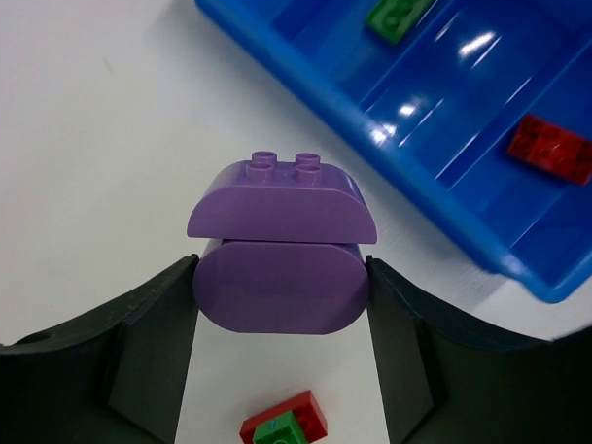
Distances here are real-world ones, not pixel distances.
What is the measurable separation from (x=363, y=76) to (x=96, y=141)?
0.755ft

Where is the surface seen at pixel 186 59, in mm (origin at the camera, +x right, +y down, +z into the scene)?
(-92, -136, 317)

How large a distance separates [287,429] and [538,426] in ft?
0.879

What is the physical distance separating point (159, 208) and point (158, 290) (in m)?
0.229

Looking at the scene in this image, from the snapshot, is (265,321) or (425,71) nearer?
(265,321)

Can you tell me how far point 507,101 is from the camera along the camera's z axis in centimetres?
29.9

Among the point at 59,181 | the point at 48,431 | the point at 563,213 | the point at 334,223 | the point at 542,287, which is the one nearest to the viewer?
the point at 48,431

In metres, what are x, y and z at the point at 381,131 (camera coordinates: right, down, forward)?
(0.051, -0.054, 0.227)

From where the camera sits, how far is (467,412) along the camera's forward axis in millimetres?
62

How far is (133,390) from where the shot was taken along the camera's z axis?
0.087 metres

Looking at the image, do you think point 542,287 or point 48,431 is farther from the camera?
point 542,287

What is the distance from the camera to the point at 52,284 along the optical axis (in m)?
0.330

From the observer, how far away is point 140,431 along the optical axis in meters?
0.091

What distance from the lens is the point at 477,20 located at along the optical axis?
0.298 m

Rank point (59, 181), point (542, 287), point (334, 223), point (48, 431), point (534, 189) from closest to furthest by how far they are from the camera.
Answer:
point (48, 431), point (334, 223), point (542, 287), point (534, 189), point (59, 181)

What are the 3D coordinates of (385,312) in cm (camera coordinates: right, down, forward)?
(2.7, 2.7, 11.3)

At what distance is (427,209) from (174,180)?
20.7 cm

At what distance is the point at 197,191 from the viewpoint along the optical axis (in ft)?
1.049

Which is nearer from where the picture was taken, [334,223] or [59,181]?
[334,223]

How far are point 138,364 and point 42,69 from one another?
340 mm

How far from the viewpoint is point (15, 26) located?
32.6 centimetres

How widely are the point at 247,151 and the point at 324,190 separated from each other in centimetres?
20.8

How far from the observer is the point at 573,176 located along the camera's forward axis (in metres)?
0.282
